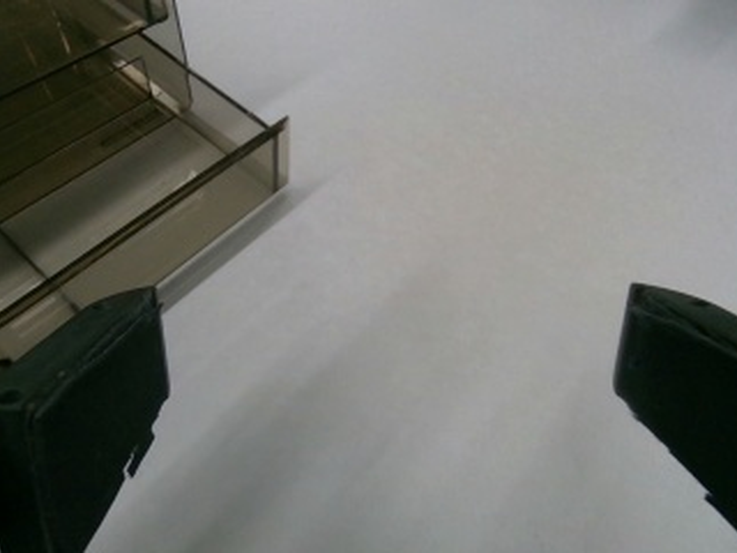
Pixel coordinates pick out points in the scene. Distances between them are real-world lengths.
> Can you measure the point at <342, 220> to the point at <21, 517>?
5.1 inches
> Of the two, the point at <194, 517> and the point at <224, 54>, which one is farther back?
the point at <224, 54>
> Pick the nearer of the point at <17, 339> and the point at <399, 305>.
the point at <17, 339>
